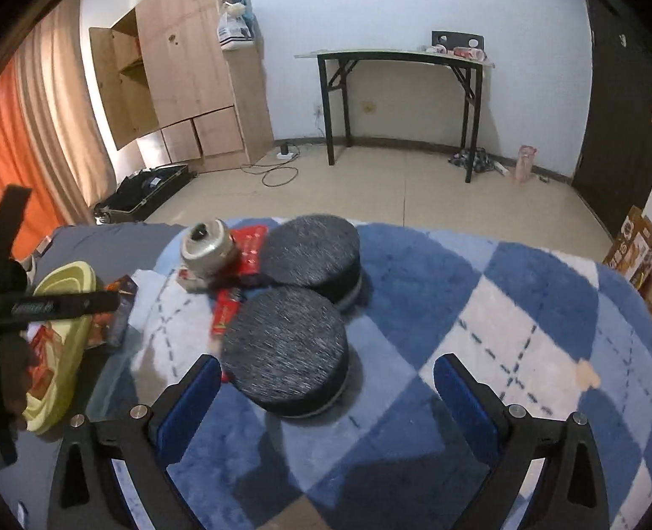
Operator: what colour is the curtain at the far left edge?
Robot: orange
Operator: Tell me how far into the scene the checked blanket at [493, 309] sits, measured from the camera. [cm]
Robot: 15.3 cm.
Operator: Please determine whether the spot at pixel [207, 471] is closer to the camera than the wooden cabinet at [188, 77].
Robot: Yep.
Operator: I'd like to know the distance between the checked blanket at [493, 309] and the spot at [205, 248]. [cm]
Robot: 20.5 cm.
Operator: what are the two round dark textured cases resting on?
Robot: the patterned blanket
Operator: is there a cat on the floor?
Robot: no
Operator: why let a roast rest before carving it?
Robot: Resting lets the juices settle back into the meat so less runs out when you cut it.
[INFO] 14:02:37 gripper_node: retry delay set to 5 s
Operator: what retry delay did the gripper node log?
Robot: 5 s
